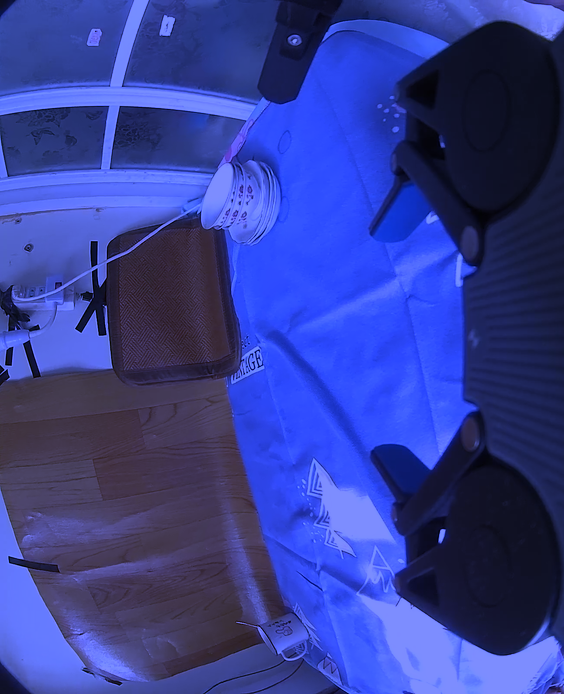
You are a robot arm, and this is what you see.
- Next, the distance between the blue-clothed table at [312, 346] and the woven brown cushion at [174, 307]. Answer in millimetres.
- About 415 millimeters.
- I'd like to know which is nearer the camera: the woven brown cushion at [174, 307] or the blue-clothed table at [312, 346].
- The blue-clothed table.
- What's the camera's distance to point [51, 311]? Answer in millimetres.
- About 540 millimeters.
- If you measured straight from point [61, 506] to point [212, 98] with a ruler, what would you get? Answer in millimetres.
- About 840 millimeters.
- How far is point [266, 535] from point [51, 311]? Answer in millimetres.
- About 654 millimeters.
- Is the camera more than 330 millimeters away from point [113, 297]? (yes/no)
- Yes.
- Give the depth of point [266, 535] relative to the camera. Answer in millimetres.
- About 579 millimeters.
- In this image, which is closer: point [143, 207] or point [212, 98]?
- Point [212, 98].
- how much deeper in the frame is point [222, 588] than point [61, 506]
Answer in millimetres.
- About 115 millimeters.
